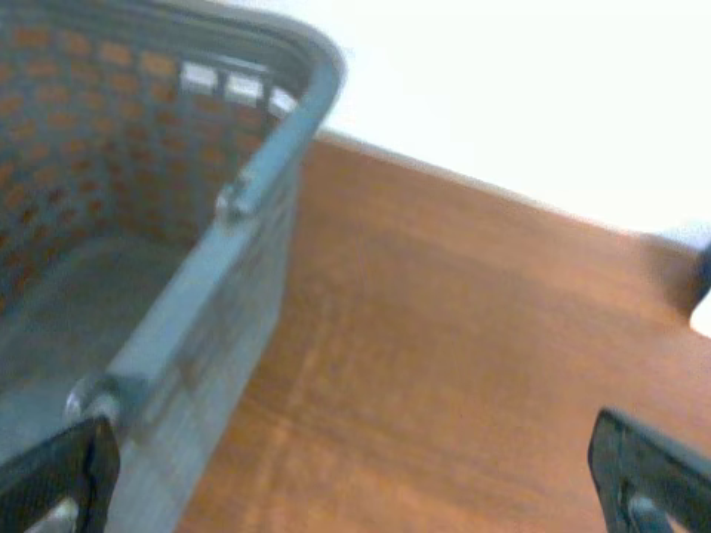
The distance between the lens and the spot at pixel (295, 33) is 31 cm.
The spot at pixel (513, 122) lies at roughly 61 cm from the camera.
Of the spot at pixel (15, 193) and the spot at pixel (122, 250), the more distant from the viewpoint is the spot at pixel (122, 250).
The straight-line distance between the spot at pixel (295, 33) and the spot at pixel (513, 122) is 38 cm.
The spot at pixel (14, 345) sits 42 cm from the camera.
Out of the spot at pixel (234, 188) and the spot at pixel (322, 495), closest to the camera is the spot at pixel (234, 188).
